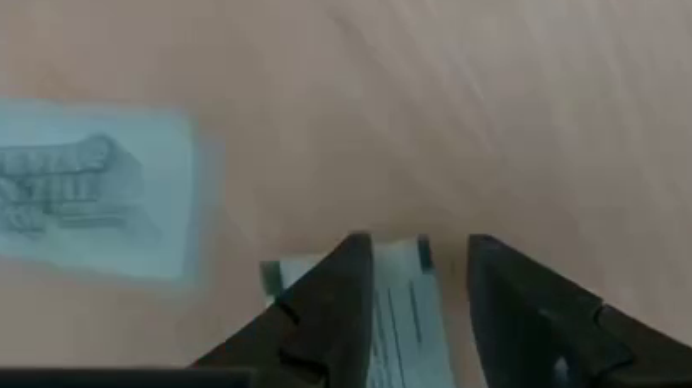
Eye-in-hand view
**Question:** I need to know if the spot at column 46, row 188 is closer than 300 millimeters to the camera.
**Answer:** Yes.

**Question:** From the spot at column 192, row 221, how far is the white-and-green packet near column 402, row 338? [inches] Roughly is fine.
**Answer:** I get 2 inches.

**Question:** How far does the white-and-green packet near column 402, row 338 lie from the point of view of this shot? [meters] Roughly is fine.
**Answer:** Approximately 0.12 meters.

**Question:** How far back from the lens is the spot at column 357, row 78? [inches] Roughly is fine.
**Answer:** Roughly 5 inches from the viewpoint.

